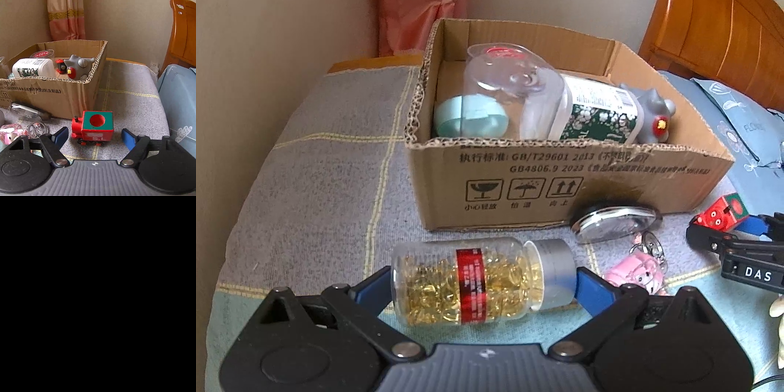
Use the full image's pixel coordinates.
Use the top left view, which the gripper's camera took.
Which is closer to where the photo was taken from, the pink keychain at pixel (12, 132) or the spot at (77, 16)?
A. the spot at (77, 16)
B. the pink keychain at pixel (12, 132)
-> B. the pink keychain at pixel (12, 132)
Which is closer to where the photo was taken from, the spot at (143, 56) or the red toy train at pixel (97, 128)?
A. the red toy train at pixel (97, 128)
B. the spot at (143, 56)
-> A. the red toy train at pixel (97, 128)
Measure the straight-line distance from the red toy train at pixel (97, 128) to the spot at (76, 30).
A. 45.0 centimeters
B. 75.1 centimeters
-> B. 75.1 centimeters
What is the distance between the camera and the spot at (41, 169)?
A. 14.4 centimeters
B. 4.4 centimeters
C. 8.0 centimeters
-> B. 4.4 centimeters
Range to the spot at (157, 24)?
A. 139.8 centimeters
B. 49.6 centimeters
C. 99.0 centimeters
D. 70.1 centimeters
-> D. 70.1 centimeters
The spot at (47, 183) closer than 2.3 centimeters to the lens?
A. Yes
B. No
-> B. No
